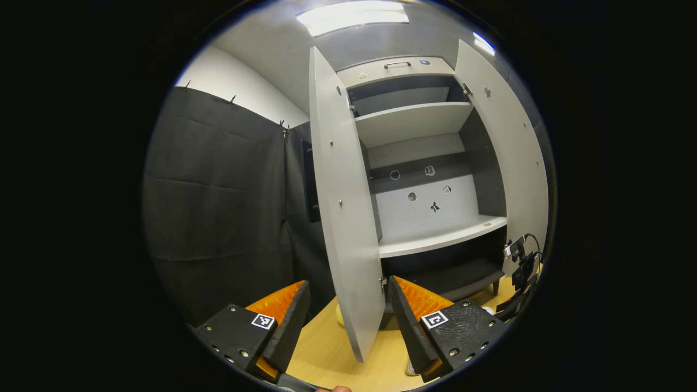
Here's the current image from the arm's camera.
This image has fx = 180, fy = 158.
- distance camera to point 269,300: 94 mm
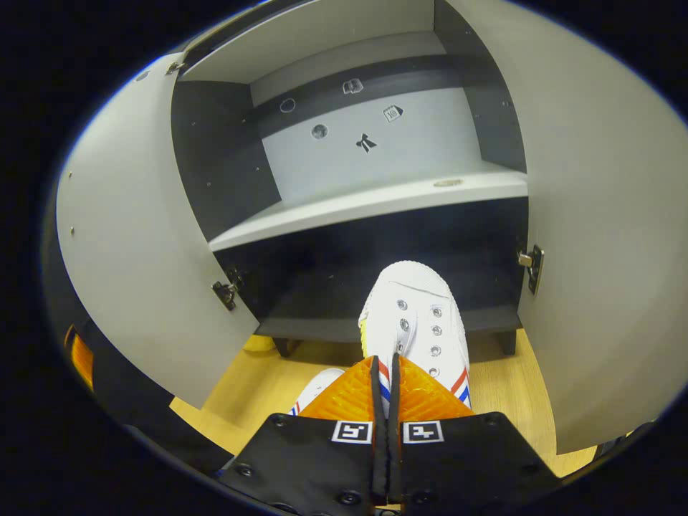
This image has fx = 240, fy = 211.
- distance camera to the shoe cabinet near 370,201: 238 mm
